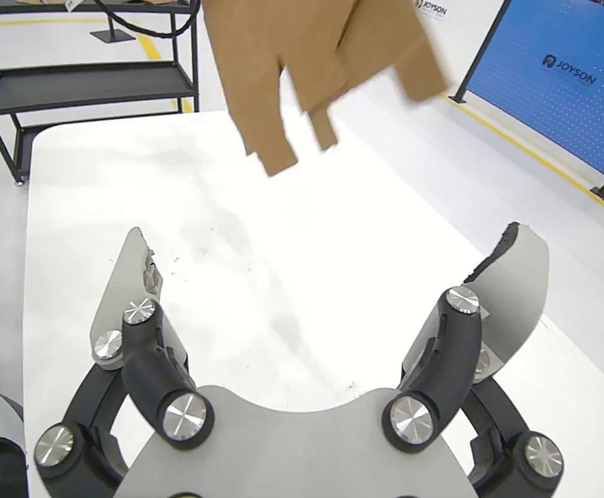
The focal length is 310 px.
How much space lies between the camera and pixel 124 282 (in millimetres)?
100

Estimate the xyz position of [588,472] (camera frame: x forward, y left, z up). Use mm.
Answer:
(317, -303, -238)

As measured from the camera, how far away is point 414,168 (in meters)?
1.94

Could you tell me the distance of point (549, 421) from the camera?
34.6 centimetres

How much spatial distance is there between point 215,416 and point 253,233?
0.38 m

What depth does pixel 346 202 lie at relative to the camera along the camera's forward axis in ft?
1.70

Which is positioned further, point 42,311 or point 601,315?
point 601,315

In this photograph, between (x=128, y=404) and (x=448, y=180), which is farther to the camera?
(x=448, y=180)

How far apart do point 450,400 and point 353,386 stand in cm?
29.2

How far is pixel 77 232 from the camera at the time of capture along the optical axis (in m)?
0.39

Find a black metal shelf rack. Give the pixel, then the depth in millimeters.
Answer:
(80, 84), 1185 millimeters

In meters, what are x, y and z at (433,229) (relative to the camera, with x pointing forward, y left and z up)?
(0.515, -0.212, 0.027)

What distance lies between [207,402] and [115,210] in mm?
441

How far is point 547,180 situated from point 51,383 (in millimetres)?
2805

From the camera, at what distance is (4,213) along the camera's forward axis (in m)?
1.20

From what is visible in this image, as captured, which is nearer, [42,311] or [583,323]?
[42,311]

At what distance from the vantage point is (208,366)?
324 millimetres

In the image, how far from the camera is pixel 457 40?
2704mm

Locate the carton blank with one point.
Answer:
(316, 18)
